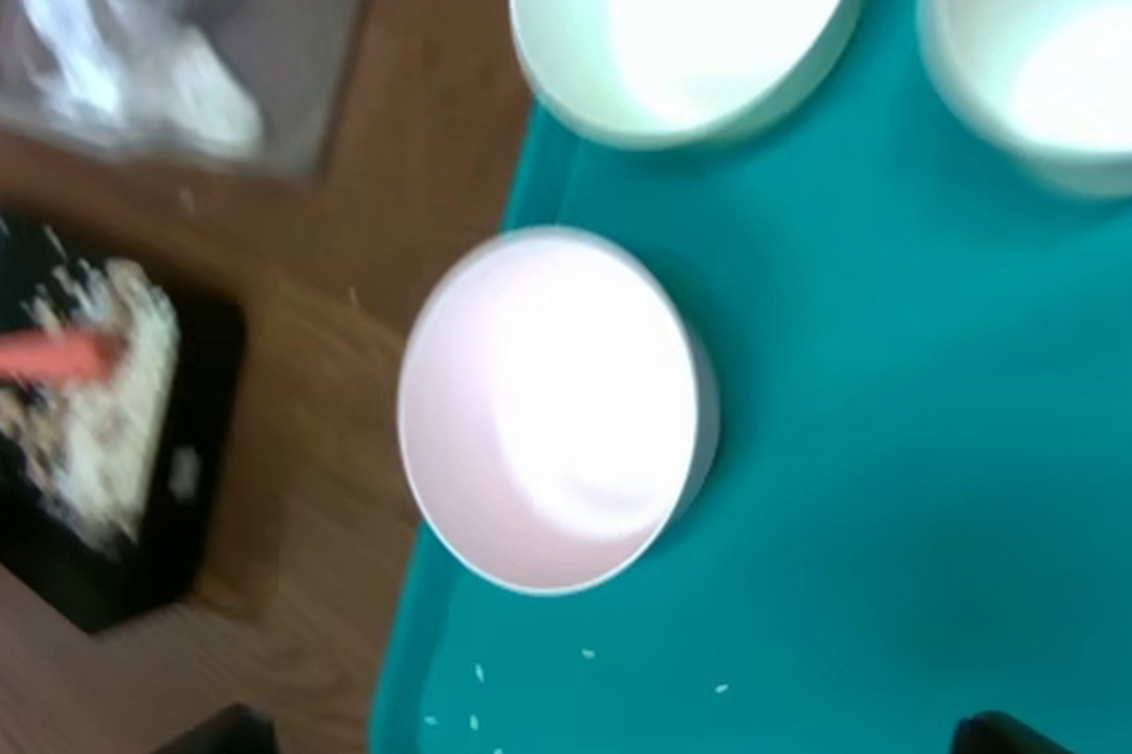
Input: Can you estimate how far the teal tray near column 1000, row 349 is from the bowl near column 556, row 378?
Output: The distance is about 15.2 cm.
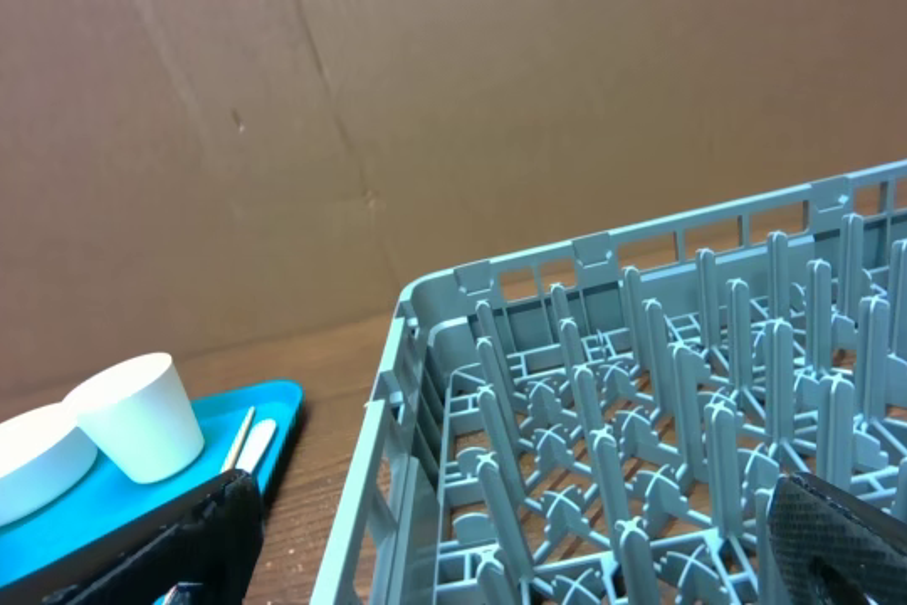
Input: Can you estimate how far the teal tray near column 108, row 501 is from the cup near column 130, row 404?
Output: The distance is about 9.9 cm.
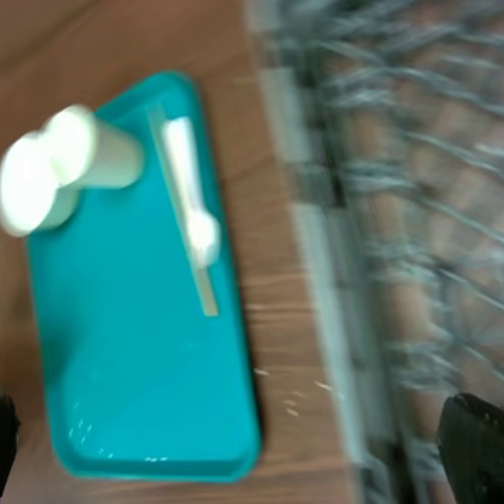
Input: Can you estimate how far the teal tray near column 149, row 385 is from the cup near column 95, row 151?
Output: The distance is about 24.9 cm.
